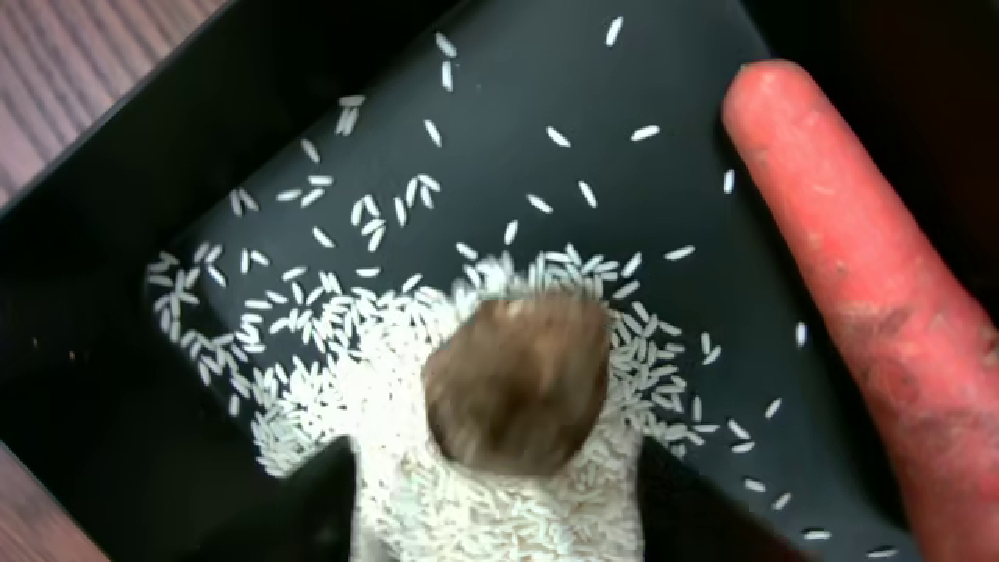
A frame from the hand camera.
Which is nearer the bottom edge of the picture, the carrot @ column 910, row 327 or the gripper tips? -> the gripper tips
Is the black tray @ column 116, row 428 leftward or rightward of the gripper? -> left
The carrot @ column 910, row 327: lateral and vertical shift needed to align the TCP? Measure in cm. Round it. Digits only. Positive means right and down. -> (+9, -2)
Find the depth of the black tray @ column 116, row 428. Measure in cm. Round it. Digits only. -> 12
